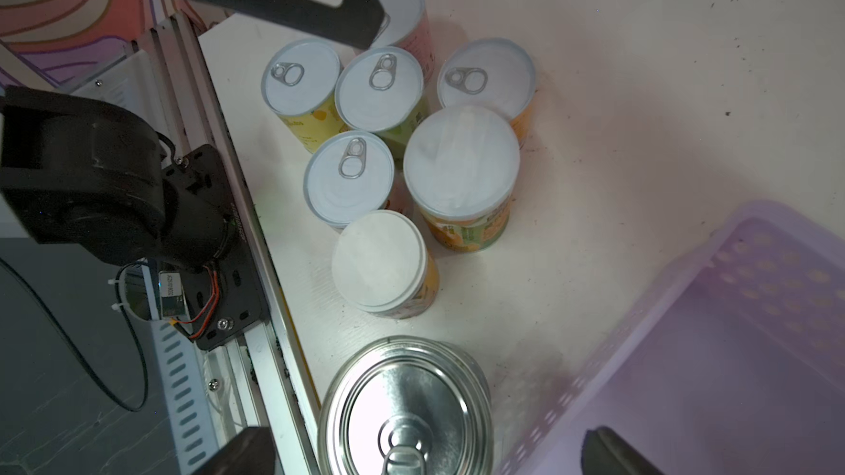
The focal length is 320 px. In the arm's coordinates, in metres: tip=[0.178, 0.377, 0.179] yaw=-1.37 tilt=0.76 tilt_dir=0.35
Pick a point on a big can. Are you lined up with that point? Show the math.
Big can: at (406, 440)
Where the gripper would land if lowered vertically: (454, 413)
Error right in the picture ≈ -0.024 m
Error up in the picture ≈ -0.012 m
Picture right, in the arm's axes = (cos(yaw), sin(yaw)) = (cos(-1.37), sin(-1.37)) = (0.199, -0.980)
Picture up, in the arm's axes = (-sin(yaw), cos(yaw)) = (0.980, 0.199)
Move = error right × picture right + error up × picture up = -0.024 × (0.199, -0.980) + (-0.012) × (0.980, 0.199) = (-0.017, 0.021) m
New position = tip + move = (0.178, 0.377) + (-0.017, 0.021) = (0.161, 0.398) m
Distance to move = √((-0.017)² + 0.021²) = 0.027 m
Lined up (within 0.02 m)? 0.027 ≥ 0.02, so no
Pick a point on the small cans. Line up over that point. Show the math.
Small cans: at (379, 90)
Where the gripper would land if lowered vertically: (454, 413)
Error right in the picture ≈ -0.061 m
Error up in the picture ≈ 0.223 m
Picture right, in the arm's axes = (cos(yaw), sin(yaw)) = (cos(-1.37), sin(-1.37)) = (0.199, -0.980)
Picture up, in the arm's axes = (-sin(yaw), cos(yaw)) = (0.980, 0.199)
Move = error right × picture right + error up × picture up = -0.061 × (0.199, -0.980) + 0.223 × (0.980, 0.199) = (0.206, 0.104) m
New position = tip + move = (0.178, 0.377) + (0.206, 0.104) = (0.384, 0.481) m
Distance to move = √(0.206² + 0.104²) = 0.231 m
Lined up before moving (within 0.02 m)? 0.231 ≥ 0.02, so no
